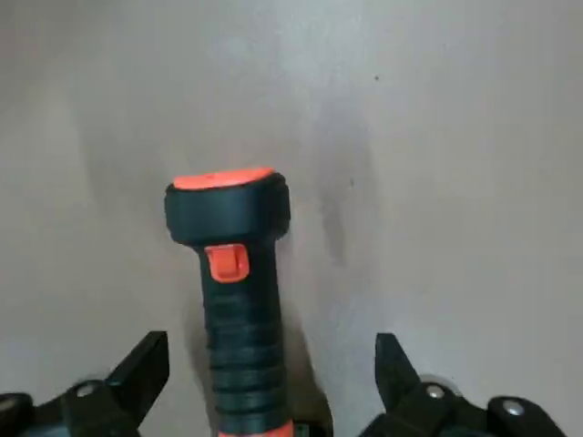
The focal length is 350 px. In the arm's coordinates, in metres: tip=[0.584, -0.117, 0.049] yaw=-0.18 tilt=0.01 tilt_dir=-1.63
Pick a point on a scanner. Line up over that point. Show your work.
Scanner: at (234, 264)
Spot straight below the gripper: (274, 338)
Gap right in the image ~ -0.012 m
Gap up in the image ~ 0.039 m
Image right, in the arm's axes = (cos(yaw), sin(yaw)) = (cos(-0.18), sin(-0.18)) = (0.984, -0.179)
Image up, in the arm's axes = (-sin(yaw), cos(yaw)) = (0.179, 0.984)
Move = gap right * image right + gap up * image up = -0.012 * (0.984, -0.179) + 0.039 * (0.179, 0.984) = (-0.005, 0.041) m
Target = tip + move = (0.584, -0.117) + (-0.005, 0.041) = (0.579, -0.076) m
Length of the move = sqrt((-0.005)**2 + 0.041**2) = 0.041 m
Already lined up (within 0.02 m)? 0.041 >= 0.02, so no
